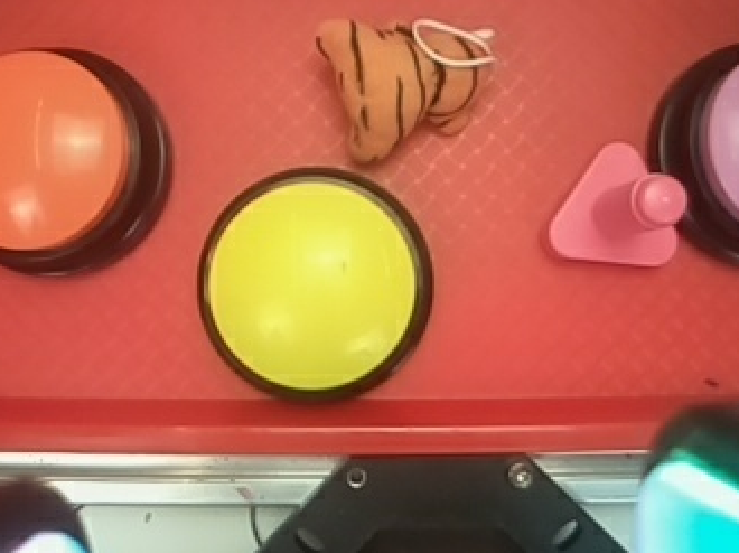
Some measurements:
The z-distance from the camera to the spot at column 484, row 330 is 28.8 cm.
The range from the camera to the spot at column 679, row 153 is 27.0 cm.
Measured from the camera, the spot at column 453, row 448 is 27.0 cm away.
The spot at column 426, row 453 appears at a camera distance of 27.0 cm.
The straight-line distance between the spot at column 679, row 153 and the spot at column 453, row 448 is 13.8 cm.
The actual distance between the spot at column 534, row 166 and the spot at column 715, row 177 is close to 6.7 cm.
